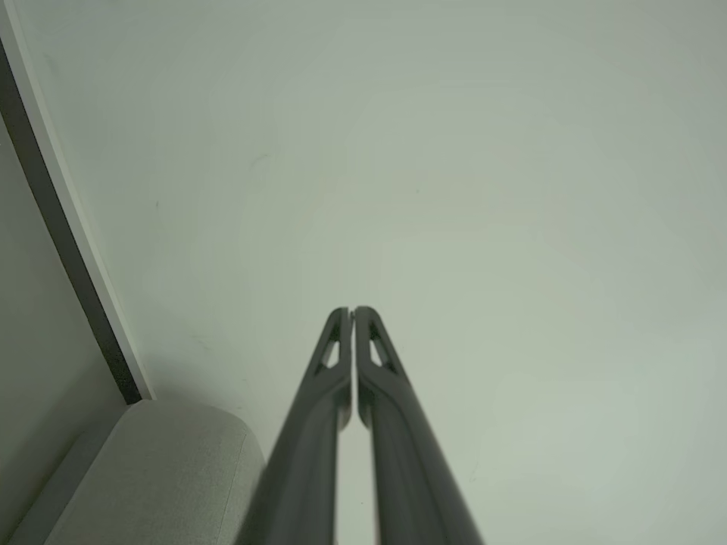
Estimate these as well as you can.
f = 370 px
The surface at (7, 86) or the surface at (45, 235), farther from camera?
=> surface at (45, 235)
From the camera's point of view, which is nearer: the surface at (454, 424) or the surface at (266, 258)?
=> surface at (266, 258)
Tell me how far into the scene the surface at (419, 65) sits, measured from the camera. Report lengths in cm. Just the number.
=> 51.2
